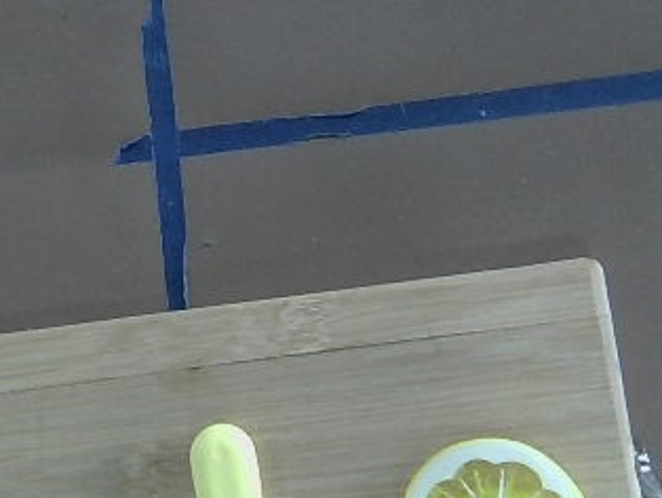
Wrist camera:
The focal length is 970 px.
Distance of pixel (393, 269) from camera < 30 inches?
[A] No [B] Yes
B

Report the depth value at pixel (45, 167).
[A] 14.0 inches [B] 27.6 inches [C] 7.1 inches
A

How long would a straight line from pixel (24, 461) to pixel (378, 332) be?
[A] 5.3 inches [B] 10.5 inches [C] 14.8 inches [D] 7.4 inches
A

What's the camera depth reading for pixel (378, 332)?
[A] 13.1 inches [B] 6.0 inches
A

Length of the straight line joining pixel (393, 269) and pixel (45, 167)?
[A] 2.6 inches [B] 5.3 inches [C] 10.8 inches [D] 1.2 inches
B

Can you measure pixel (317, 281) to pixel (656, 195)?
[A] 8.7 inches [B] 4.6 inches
B

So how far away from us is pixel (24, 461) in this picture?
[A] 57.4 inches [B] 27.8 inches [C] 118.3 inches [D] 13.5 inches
D

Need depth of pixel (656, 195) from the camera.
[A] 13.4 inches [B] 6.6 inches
A

